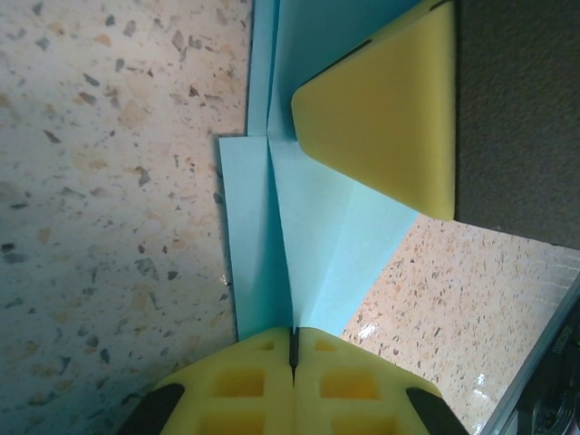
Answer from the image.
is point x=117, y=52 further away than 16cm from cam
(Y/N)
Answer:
N
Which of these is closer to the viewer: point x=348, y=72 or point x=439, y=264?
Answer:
point x=348, y=72
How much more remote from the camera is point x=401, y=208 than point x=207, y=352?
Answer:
4.4cm
